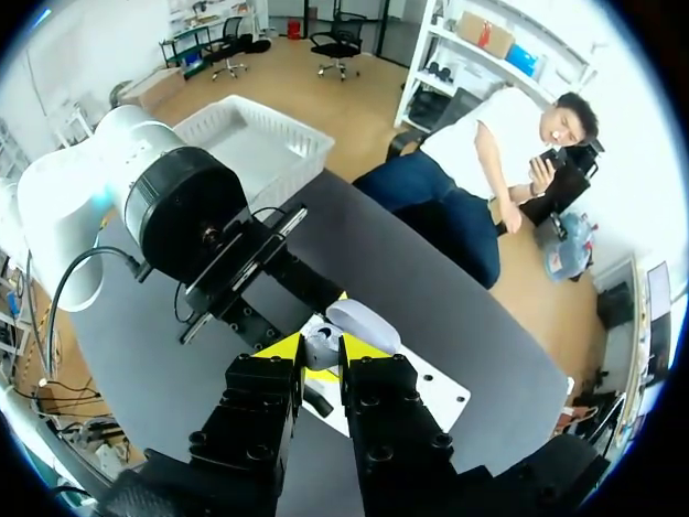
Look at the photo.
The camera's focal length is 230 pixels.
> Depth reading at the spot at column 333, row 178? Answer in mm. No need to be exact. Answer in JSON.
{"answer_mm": 448}
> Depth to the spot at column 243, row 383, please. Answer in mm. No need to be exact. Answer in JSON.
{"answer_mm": 79}
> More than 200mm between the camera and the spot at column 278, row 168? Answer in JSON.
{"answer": true}
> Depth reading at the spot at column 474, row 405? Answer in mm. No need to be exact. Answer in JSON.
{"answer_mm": 302}
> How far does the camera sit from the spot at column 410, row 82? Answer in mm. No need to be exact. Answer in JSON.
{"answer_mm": 1334}
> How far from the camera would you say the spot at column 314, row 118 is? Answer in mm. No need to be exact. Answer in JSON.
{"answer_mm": 1689}
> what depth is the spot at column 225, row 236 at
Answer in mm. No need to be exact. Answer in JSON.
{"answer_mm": 133}
